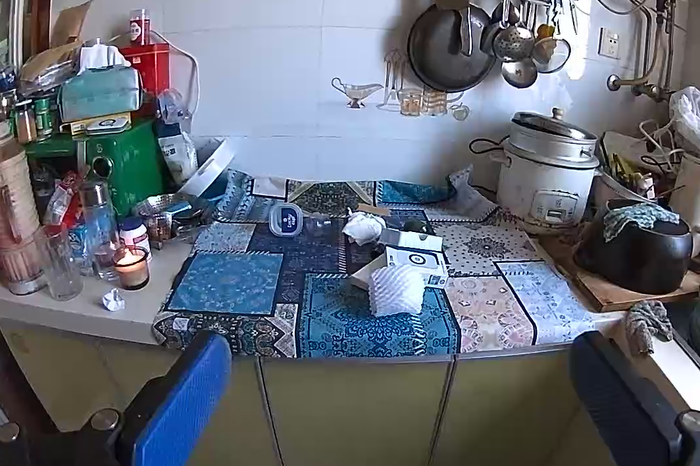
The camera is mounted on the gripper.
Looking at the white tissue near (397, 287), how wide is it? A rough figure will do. 9 centimetres
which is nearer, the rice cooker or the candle the candle
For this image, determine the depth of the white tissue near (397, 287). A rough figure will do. 62 centimetres
